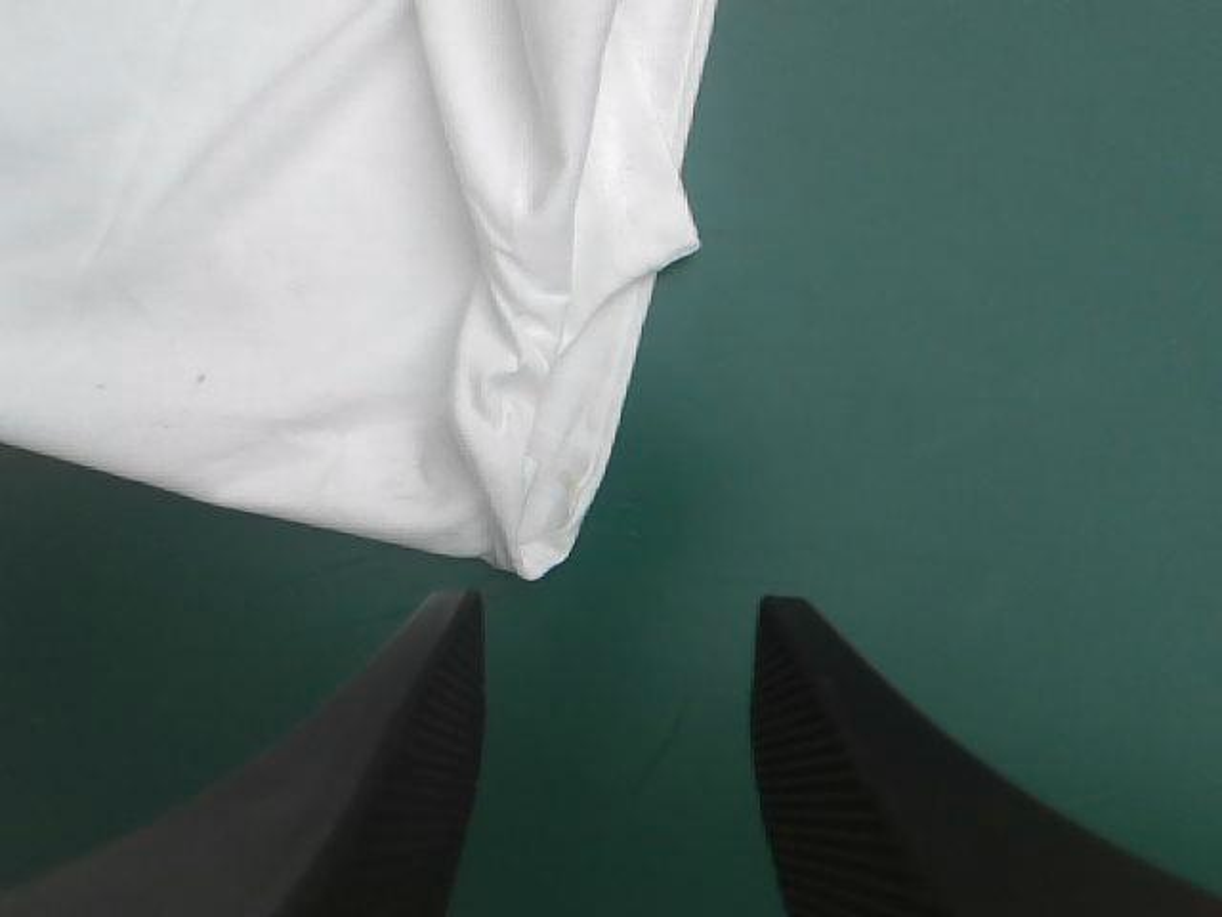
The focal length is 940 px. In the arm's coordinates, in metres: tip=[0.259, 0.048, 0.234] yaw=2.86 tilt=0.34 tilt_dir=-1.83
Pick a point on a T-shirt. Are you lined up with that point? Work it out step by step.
T-shirt: at (541, 543)
Spot straight below the gripper: (615, 515)
Offset right in the picture ≈ -0.022 m
Offset up in the picture ≈ -0.007 m
Picture right, in the arm's axes = (cos(yaw), sin(yaw)) = (cos(2.86), sin(2.86)) = (-0.961, 0.278)
Picture up, in the arm's axes = (-sin(yaw), cos(yaw)) = (-0.278, -0.961)
Move = offset right · picture right + offset up · picture up = -0.022 · (-0.961, 0.278) + (-0.007) · (-0.278, -0.961) = (0.023, 0.001) m
New position = tip + move = (0.259, 0.048) + (0.023, 0.001) = (0.282, 0.049) m
Length of the move = √(0.023² + 0.001²) = 0.023 m
Lined up (within 0.02 m)? 0.023 ≥ 0.02, so no
